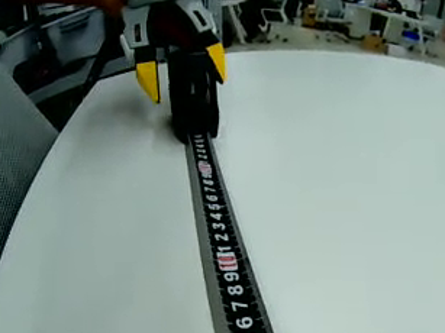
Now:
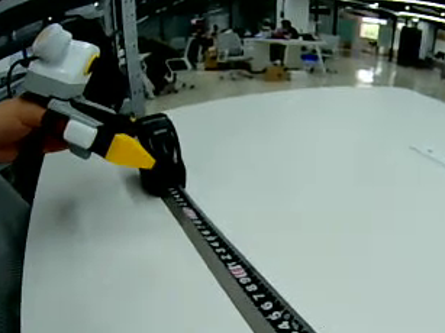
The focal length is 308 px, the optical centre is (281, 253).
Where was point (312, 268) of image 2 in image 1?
[332, 274]
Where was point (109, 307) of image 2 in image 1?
[84, 262]
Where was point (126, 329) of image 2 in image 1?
[91, 293]
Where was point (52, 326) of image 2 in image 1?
[28, 269]
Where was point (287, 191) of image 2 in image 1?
[337, 165]
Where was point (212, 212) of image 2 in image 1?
[238, 171]
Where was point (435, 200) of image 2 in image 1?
out of view
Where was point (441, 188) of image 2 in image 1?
out of view
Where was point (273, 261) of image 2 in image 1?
[286, 251]
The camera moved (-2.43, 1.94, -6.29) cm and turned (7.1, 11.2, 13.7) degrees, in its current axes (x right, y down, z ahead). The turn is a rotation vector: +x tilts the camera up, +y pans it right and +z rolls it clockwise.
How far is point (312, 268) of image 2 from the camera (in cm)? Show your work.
Same point in image 1: (332, 274)
Lens distortion: small
Without the rotation = (332, 274) rotated by (-7.1, -11.2, -13.7) degrees = (280, 306)
Disparity in y = 306 - 268 = 38 px
Pixels from centre = 306 - 253 = 53 px
Depth = (focal length × move down - pixels from centre × move ahead) / disparity = (308 × 1.94 - 53 × (-6.29)) / 38 = (597.52 - (-333.37)) / 38 = 930.89 / 38 = 24.5 cm
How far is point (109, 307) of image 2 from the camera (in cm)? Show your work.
Same point in image 1: (84, 262)
Lens distortion: too large to triangulate
Estimated depth ≈ 20.6 cm
